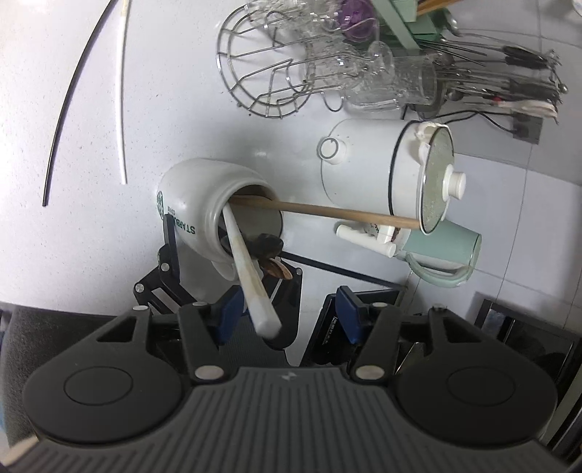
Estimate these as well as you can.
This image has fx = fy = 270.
### Which one is closer to the lens, the spot at pixel (430, 291) or the spot at pixel (90, 228), in this image?
spot at pixel (90, 228)

### Estimate the camera's range to the spot at pixel (142, 150). Measure in cm.
24.5

### How far off is the spot at pixel (498, 110) from whoever took this picture? Measure in cm.
48.7

### I need the actual distance from the spot at pixel (90, 228) to the spot at pixel (430, 291), not the on-screen one. Measure in cm.
100.0

